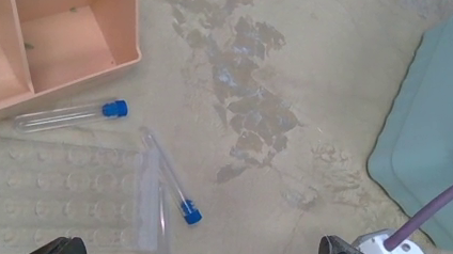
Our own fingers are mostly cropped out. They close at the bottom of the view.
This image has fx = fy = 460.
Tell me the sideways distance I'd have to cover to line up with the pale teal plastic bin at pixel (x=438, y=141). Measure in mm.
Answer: 207mm to the right
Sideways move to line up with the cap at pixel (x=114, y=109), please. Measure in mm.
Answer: 76mm to the left
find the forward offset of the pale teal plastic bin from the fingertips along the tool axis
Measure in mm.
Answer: 223mm
